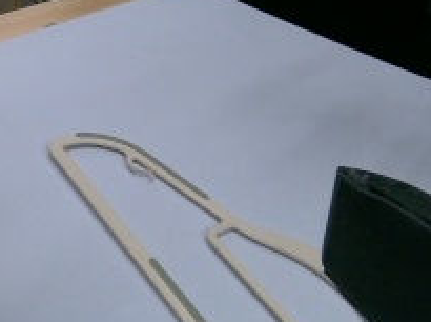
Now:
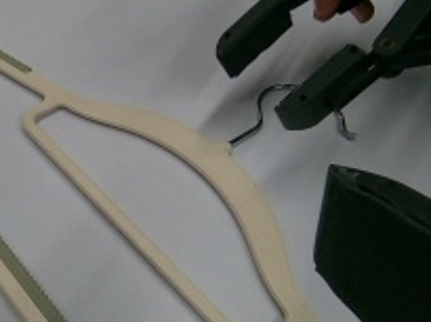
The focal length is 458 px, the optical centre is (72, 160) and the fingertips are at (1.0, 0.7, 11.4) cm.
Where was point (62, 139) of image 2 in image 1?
[237, 253]
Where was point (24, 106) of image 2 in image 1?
[206, 224]
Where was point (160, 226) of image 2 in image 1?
out of view
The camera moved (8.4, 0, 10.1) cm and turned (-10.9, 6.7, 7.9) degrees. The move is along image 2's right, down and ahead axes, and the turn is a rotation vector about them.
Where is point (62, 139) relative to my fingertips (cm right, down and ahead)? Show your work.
Match in image 1: (237, 253)
Lens distortion: small
With the camera's turn undone = (237, 253) rotated by (10.9, -6.7, -7.9) degrees = (181, 144)
Parallax in x = 181 - 62 = 119 px
Pixels from centre = 181 - 72 = 109 px
Depth = (focal length × move right - pixels from centre × move ahead) / parallax = (458 × 8.4 - 109 × 10.1) / 119 = (3847.2 - 1100.9) / 119 = 2746.3 / 119 = 23.1 cm
Right of the camera = (x - centre x) × depth / focal length = (62 - 72) × 23.1 / 458 = -0.5 cm
Down from the camera = (y - centre y) × depth / focal length = (139 - 160) × 23.1 / 458 = -1.1 cm
Offset = (right, down, depth) - fingertips = (-0.5, -1.1, 23.1) - (1.0, 0.7, 11.4) = (-1.5, -1.8, 11.7) cm
Between the fingers? no
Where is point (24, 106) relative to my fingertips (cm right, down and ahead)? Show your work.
Match in image 1: (206, 224)
Lens distortion: small
With the camera's turn undone = (206, 224) rotated by (10.9, -6.7, -7.9) degrees = (150, 121)
Parallax in x = 150 - 24 = 126 px
Pixels from centre = 150 - 72 = 78 px
Depth = (focal length × move right - pixels from centre × move ahead) / parallax = (458 × 8.4 - 78 × 10.1) / 126 = (3847.2 - 787.8) / 126 = 3059.4 / 126 = 24.3 cm
Right of the camera = (x - centre x) × depth / focal length = (24 - 72) × 24.3 / 458 = -2.5 cm
Down from the camera = (y - centre y) × depth / focal length = (106 - 160) × 24.3 / 458 = -2.9 cm
Offset = (right, down, depth) - fingertips = (-2.5, -2.9, 24.3) - (1.0, 0.7, 11.4) = (-3.5, -3.6, 12.9) cm
Between the fingers? no
